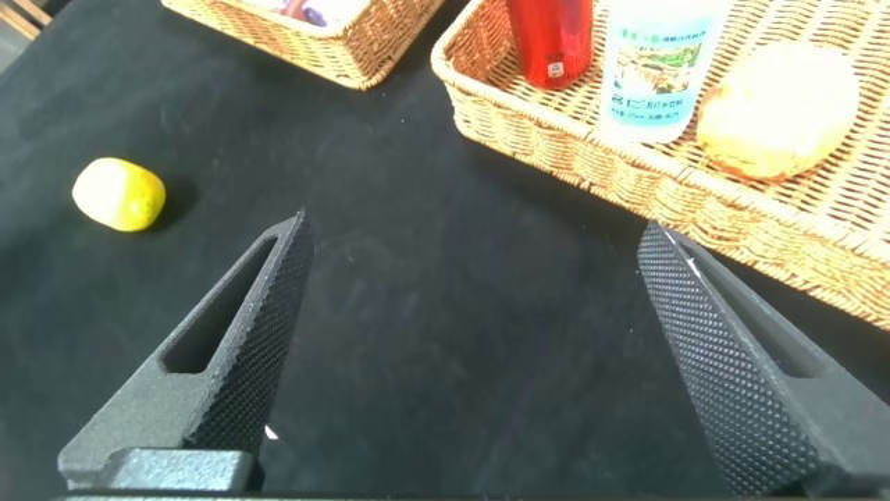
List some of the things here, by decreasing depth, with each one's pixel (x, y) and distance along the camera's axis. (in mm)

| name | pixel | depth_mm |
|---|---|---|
| yellow lemon | [121, 195] | 399 |
| rectangular wicker basket | [359, 53] | 388 |
| red bottle | [552, 38] | 311 |
| round bread bun | [783, 109] | 251 |
| white plastic bottle | [658, 57] | 240 |
| rectangular wicker basket | [823, 233] | 207 |

